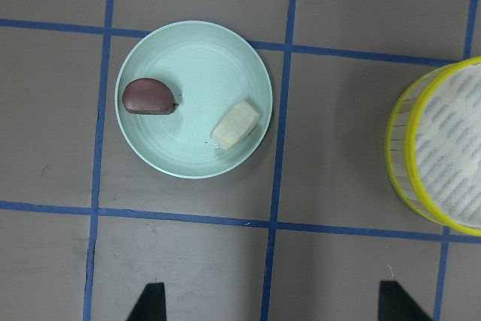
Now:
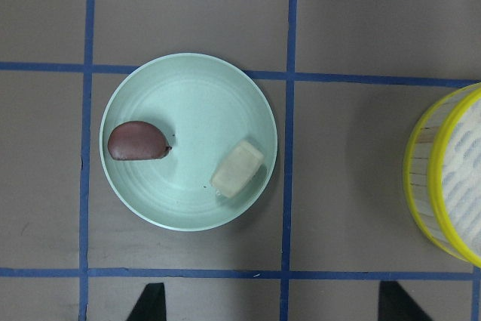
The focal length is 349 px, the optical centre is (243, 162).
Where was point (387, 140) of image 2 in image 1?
[371, 110]
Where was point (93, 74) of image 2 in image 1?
[112, 36]
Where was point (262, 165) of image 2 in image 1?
[258, 125]
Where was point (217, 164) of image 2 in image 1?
[218, 122]
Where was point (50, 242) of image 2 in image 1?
[66, 183]
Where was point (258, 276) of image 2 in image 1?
[248, 224]
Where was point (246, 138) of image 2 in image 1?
[245, 100]
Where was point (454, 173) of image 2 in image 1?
[429, 141]
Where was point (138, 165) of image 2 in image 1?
[147, 119]
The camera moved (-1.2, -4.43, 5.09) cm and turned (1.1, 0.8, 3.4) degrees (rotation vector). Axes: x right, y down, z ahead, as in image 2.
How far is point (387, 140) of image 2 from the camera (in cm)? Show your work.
In image 1: (371, 110)
Lens distortion: small
Corrected for the turn = (371, 110) rotated by (-1.1, -0.8, -3.4) degrees = (362, 110)
Shift in y = 110 - 140 = -30 px
Pixels from centre = 110 - 162 = -52 px
Depth = (focal length * move down - pixels from centre * move ahead) / shift = (349 * (-4.43) - (-52) * 5.09) / (-30) = (-1546.07 - (-264.68)) / (-30) = -1281.39 / (-30) = 42.7 cm
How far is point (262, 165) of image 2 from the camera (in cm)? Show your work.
In image 1: (258, 125)
Lens distortion: small
Corrected for the turn = (258, 125) rotated by (-1.1, -0.8, -3.4) degrees = (251, 131)
Shift in y = 131 - 165 = -34 px
Pixels from centre = 131 - 162 = -31 px
Depth = (focal length * move down - pixels from centre * move ahead) / shift = (349 * (-4.43) - (-31) * 5.09) / (-34) = (-1546.07 - (-157.79)) / (-34) = -1388.28 / (-34) = 40.8 cm
